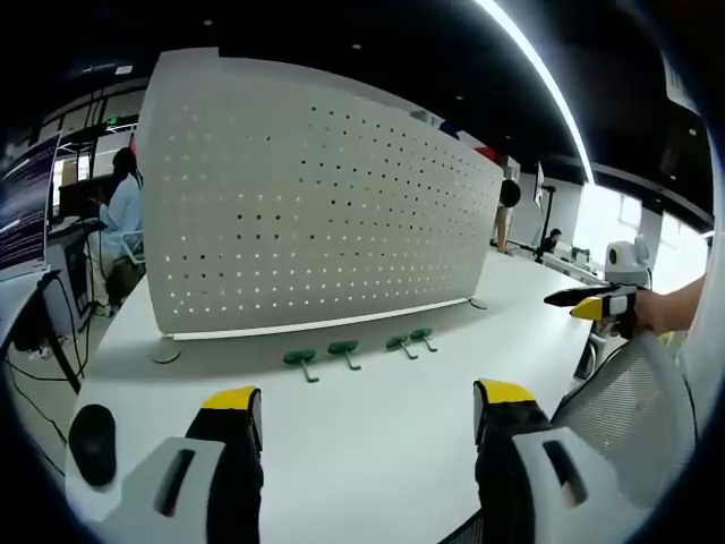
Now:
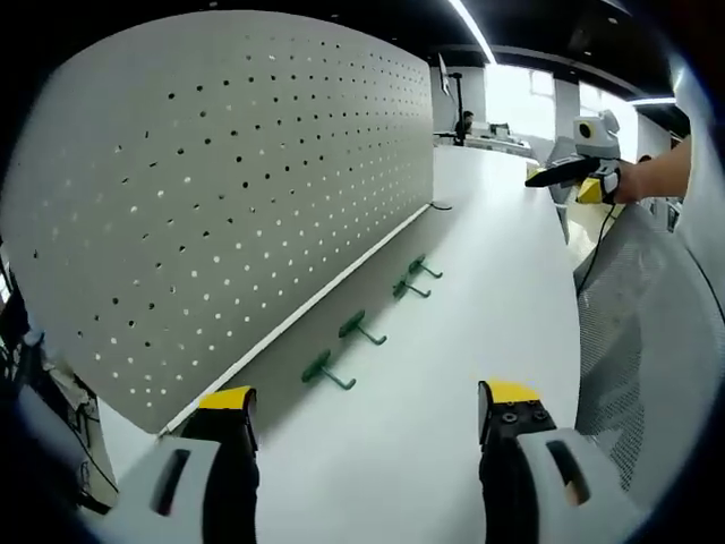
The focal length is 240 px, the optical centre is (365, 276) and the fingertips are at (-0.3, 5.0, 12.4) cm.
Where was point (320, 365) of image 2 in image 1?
[302, 358]
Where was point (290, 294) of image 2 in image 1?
[312, 307]
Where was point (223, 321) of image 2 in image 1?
[258, 296]
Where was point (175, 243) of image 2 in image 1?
[255, 231]
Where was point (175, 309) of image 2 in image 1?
[233, 268]
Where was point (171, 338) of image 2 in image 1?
[220, 282]
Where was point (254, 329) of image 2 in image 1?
[275, 315]
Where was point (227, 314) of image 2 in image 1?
[263, 293]
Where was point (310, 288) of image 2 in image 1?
[329, 313]
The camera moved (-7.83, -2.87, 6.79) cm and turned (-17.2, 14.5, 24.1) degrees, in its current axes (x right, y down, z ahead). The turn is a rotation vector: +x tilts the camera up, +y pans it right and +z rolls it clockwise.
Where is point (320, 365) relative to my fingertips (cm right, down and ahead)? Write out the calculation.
In image 1: (302, 358)
Lens distortion: small
With the camera's turn undone = (302, 358) rotated by (17.2, -14.5, -24.1) degrees = (266, 319)
Shift in x = 266 - 320 = -54 px
Pixels from centre = 266 - 365 = -99 px
Depth = (focal length × move right - pixels from centre × move ahead) / shift = (240 × (-7.83) - (-99) × 6.79) / (-54) = (-1879.2 - (-672.21)) / (-54) = -1206.99 / (-54) = 22.4 cm
Right of the camera ≈ -4.5 cm
Down from the camera ≈ 8.8 cm
From the fingertips = (right, down, depth) - fingertips = (-4.5, 8.8, 22.4) - (-0.3, 5.0, 12.4) = (-4.2, 3.8, 10.0) cm
If I closed now, would that point be between the fingertips? no
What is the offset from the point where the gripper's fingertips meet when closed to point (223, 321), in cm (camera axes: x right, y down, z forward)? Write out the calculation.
In image 1: (258, 296)
Lens distortion: too large to triangulate
Depth ≈ 21.1 cm
Right of the camera ≈ -14.5 cm
Down from the camera ≈ 4.5 cm
From the fingertips = (right, down, depth) - fingertips = (-14.5, 4.5, 21.1) - (-0.3, 5.0, 12.4) = (-14.2, -0.5, 8.7) cm
If I closed now, would that point be between the fingertips? no
